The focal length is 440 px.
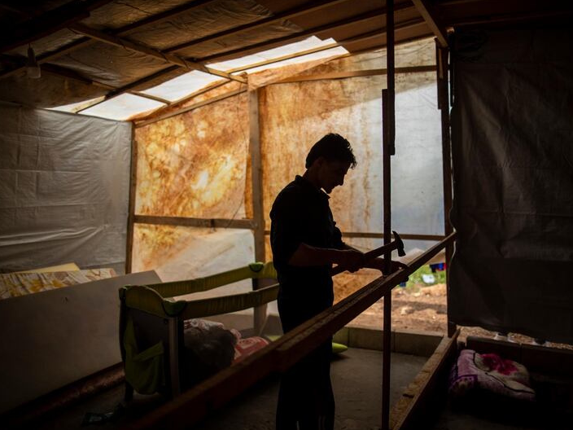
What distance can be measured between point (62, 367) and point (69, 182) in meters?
3.18

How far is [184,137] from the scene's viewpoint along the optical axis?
6.34 meters

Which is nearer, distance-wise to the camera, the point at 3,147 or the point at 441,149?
the point at 441,149

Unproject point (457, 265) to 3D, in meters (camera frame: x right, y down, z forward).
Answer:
(1.54, 0.46, 3.95)

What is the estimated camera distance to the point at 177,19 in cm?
350

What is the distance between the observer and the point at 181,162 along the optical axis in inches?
251

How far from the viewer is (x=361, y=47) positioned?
4.61 meters

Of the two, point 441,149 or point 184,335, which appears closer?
point 184,335

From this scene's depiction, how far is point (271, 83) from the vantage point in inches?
212

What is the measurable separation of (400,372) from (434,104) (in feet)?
9.02

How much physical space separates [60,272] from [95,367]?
85.3 inches

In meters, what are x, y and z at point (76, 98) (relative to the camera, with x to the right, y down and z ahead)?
(-2.56, -1.41, 5.41)

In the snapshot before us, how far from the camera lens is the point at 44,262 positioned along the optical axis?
20.5ft

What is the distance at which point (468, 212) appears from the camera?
388 centimetres

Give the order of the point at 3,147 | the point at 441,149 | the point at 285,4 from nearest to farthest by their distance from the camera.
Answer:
1. the point at 285,4
2. the point at 441,149
3. the point at 3,147

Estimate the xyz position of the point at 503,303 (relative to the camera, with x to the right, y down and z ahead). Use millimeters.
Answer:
(1880, 765, 3771)

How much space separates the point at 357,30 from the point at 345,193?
5.96 ft

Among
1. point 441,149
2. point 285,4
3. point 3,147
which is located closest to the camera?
point 285,4

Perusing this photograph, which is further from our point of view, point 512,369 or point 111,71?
point 111,71

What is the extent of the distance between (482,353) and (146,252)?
5.07 m

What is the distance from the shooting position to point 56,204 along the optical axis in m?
6.31

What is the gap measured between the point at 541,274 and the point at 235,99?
161 inches

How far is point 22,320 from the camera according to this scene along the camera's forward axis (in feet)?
13.3
